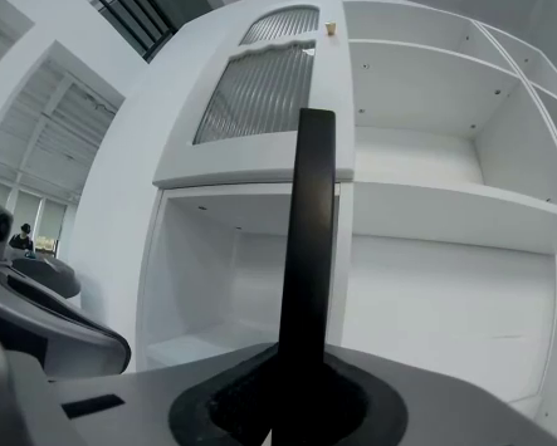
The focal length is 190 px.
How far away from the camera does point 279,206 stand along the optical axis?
0.889 ft

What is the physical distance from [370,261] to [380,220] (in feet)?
0.444

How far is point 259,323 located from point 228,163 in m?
0.354

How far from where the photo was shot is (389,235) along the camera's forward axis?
0.385 meters

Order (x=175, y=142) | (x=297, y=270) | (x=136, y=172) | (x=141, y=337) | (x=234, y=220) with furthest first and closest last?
(x=136, y=172) > (x=234, y=220) > (x=175, y=142) > (x=141, y=337) > (x=297, y=270)

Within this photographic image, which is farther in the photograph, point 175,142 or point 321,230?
point 175,142

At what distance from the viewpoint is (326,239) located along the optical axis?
7.7 centimetres

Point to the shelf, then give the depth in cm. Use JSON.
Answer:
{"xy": [462, 212], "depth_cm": 20.4}

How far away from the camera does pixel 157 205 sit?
0.288 metres

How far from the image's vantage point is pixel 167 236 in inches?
11.24

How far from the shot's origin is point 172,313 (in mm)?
282

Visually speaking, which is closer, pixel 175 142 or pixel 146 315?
pixel 146 315

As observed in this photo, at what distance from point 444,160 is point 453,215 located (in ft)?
1.003

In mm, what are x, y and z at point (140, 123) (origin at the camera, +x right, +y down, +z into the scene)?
(-787, -579, 925)

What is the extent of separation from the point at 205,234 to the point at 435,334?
55.0 centimetres

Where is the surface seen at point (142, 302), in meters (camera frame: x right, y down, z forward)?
(-0.210, 0.114, 0.245)

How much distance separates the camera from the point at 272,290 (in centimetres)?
42.5

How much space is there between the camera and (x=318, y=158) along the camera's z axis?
3.39 inches
